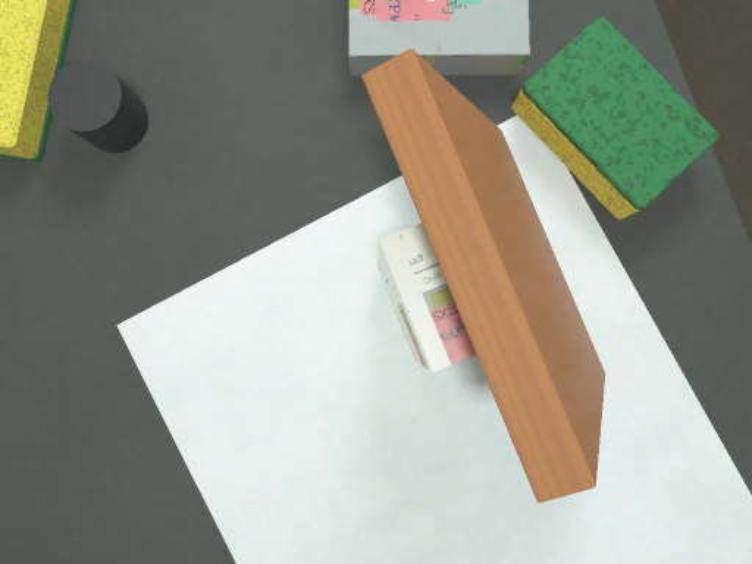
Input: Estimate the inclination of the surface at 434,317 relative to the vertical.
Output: 90 deg.
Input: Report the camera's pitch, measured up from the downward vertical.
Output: 4 deg.
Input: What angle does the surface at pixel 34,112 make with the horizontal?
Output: 90 deg.
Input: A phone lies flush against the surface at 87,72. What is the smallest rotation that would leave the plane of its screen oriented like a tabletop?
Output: 0 deg.
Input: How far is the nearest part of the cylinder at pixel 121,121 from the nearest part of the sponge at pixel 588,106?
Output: 20.6 centimetres.
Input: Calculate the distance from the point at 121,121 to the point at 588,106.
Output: 24.3 centimetres.
